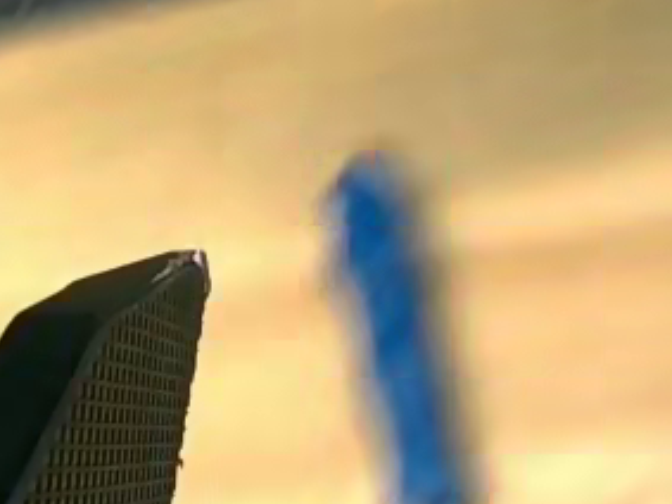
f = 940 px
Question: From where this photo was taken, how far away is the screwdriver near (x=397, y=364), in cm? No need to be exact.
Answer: 22 cm

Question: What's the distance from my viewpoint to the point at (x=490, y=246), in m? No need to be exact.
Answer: 0.24 m

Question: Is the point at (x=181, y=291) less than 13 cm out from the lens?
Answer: yes

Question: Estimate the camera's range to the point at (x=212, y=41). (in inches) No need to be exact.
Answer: 12 in

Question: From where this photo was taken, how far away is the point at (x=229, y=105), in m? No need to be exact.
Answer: 0.29 m

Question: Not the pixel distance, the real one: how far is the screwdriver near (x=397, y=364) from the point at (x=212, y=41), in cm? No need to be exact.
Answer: 14 cm

